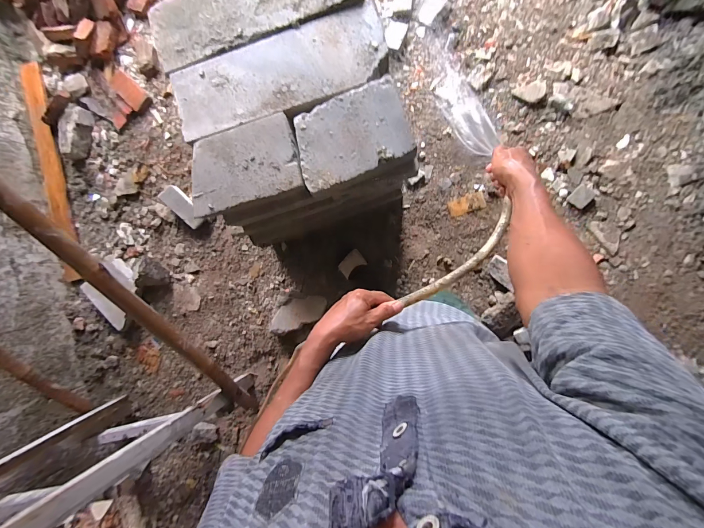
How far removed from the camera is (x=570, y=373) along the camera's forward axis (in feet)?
0.777

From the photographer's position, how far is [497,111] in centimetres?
122.5

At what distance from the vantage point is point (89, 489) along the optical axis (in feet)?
2.421

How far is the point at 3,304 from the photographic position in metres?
1.301

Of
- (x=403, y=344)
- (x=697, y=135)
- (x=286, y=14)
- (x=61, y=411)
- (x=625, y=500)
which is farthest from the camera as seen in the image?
(x=61, y=411)

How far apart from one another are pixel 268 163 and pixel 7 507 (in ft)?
3.892

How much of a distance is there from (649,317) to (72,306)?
2413 millimetres

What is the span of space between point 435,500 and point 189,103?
1028 millimetres

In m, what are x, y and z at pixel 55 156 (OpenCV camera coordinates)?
(-1.406, -0.511, 1.520)

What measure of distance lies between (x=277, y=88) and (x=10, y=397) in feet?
5.084

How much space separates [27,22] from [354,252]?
1864mm

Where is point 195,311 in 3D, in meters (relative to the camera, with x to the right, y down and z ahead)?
(-0.709, 0.216, 1.448)

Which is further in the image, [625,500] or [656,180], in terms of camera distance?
[656,180]

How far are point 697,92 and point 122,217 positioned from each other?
233.1 cm

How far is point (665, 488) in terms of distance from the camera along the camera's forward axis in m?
0.155

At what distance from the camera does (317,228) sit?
1.277 meters

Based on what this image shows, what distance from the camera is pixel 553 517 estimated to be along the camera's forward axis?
0.159 meters

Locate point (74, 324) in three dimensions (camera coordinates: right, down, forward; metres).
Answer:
(-1.300, 0.283, 1.498)

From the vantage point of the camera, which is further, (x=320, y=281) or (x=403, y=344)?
(x=320, y=281)

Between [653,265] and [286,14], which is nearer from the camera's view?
[286,14]

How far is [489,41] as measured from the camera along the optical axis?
1218 mm

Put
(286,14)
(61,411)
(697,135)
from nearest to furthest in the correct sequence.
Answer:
(286,14) < (697,135) < (61,411)

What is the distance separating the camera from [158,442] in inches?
37.09
